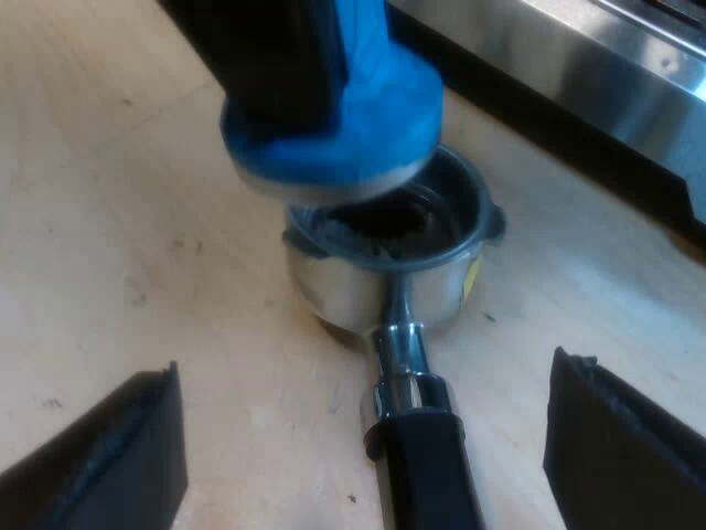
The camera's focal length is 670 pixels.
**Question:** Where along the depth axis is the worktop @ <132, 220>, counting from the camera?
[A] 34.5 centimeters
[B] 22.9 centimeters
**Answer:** [B]

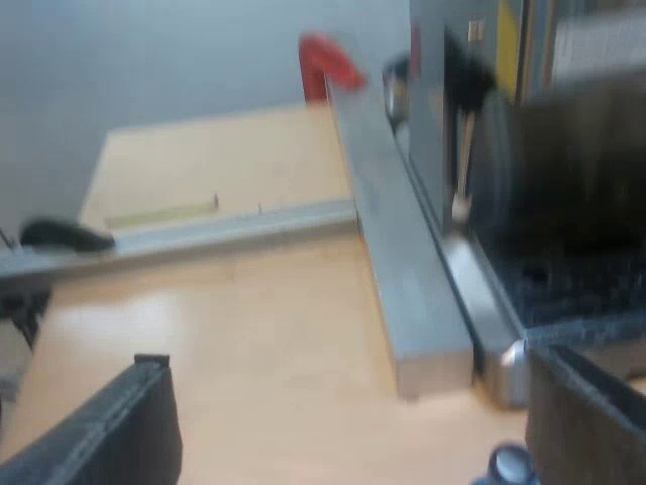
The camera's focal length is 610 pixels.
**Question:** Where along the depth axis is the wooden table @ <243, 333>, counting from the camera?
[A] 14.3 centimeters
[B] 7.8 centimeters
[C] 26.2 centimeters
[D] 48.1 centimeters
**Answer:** [D]

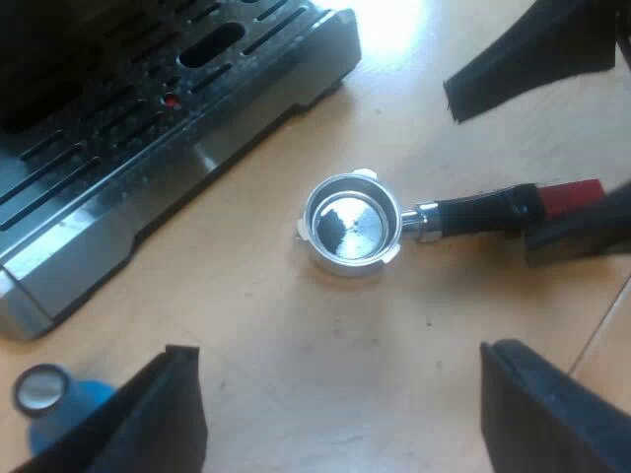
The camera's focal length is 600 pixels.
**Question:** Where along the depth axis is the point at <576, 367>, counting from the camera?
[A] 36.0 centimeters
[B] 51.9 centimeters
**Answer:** [A]

